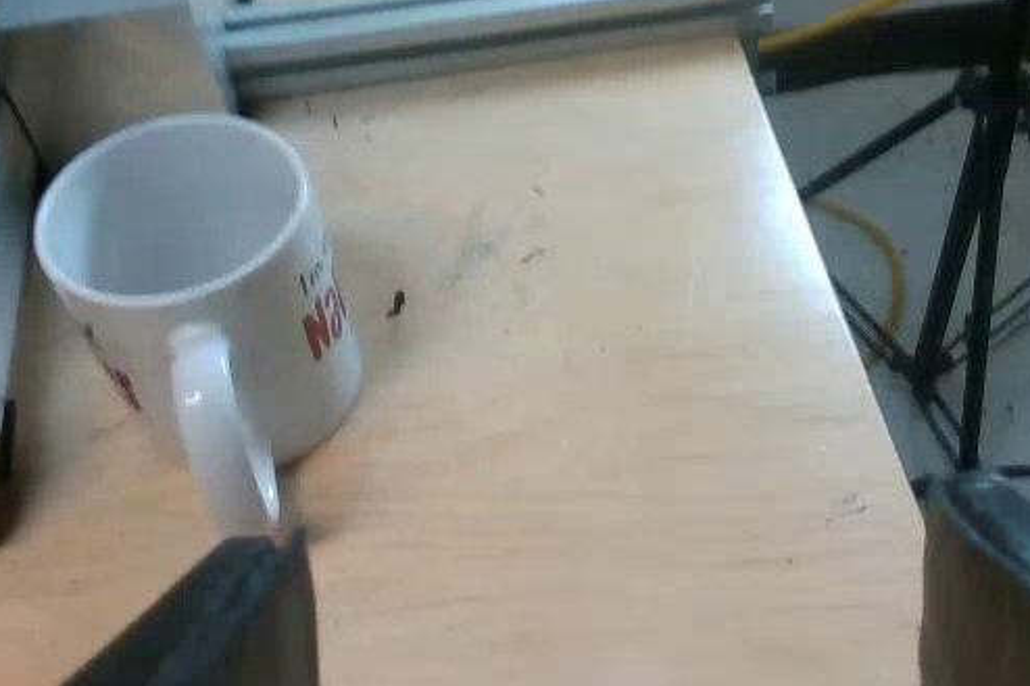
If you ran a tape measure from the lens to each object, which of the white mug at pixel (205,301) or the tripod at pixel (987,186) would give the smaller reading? the white mug
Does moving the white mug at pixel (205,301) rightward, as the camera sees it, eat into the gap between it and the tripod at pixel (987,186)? yes
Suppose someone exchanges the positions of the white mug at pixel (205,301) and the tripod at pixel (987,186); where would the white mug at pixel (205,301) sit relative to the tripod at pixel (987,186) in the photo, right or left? right
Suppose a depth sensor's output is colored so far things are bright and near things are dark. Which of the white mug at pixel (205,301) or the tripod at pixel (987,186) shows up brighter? the tripod
